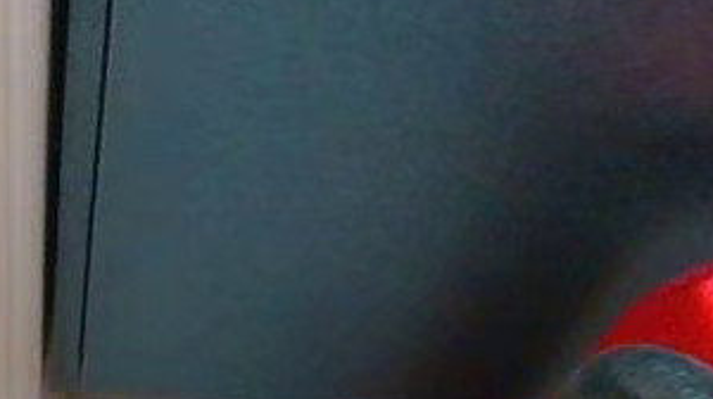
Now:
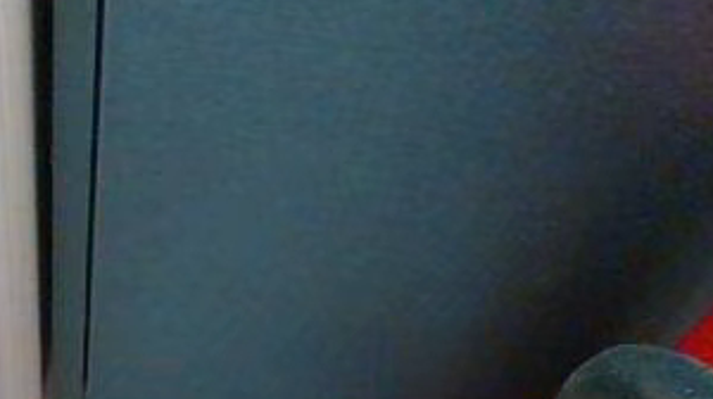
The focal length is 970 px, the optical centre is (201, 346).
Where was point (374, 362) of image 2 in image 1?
[341, 337]
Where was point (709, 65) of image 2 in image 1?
[623, 72]
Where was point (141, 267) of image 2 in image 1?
[136, 243]
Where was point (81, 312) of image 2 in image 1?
[81, 283]
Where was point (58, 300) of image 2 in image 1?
[60, 272]
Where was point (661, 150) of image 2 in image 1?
[587, 147]
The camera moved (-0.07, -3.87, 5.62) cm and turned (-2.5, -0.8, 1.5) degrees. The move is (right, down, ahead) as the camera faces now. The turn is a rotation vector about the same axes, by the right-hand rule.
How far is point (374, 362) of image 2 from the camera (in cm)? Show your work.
Match in image 1: (341, 337)
Lens distortion: small
Without the rotation = (341, 337) rotated by (2.5, 0.8, -1.5) degrees = (354, 291)
Disparity in y = 291 - 362 = -71 px
Pixels from centre = 291 - 346 = -55 px
Depth = (focal length · move down - pixels from centre · move ahead) / disparity = (970 · (-3.87) - (-55) · 5.62) / (-71) = (-3753.9 - (-309.1)) / (-71) = -3444.8 / (-71) = 48.5 cm
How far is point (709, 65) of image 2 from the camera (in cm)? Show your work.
Match in image 1: (623, 72)
Lens distortion: small
Without the rotation = (623, 72) rotated by (2.5, 0.8, -1.5) degrees = (637, 12)
Disparity in x = 637 - 709 = -72 px
Pixels from centre = 637 - 201 = 436 px
Depth = (focal length · move right - pixels from centre · move ahead) / disparity = (970 · (-0.07) - 436 · 5.62) / (-72) = (-67.9 - 2450.32) / (-72) = -2518.22 / (-72) = 35.0 cm
